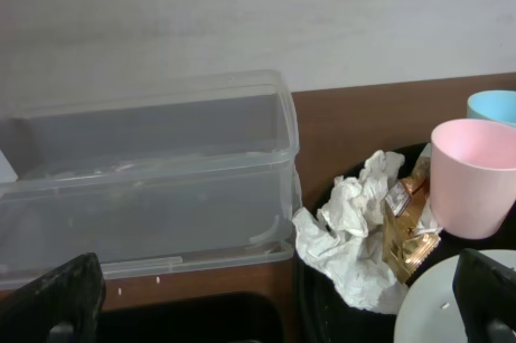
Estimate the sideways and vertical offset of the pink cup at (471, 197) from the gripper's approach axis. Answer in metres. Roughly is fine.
right: 0.15, down: 0.09
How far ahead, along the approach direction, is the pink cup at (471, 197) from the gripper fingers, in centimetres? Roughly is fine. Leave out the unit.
17
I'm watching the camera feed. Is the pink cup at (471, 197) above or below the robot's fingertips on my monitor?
above
